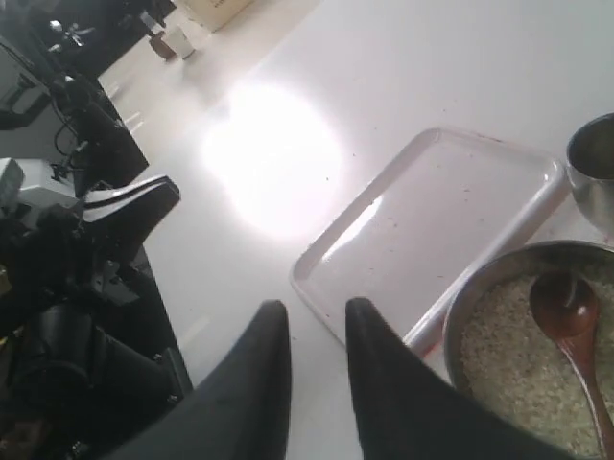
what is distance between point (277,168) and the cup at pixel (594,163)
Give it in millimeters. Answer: 465 millimeters.
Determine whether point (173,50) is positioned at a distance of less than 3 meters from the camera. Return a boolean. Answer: True
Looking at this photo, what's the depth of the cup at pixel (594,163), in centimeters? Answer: 36.0 centimeters.
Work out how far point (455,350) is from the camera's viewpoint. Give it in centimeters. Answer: 33.2 centimeters.
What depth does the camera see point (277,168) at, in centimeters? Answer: 74.4 centimeters.
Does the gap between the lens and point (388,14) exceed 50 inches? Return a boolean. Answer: False
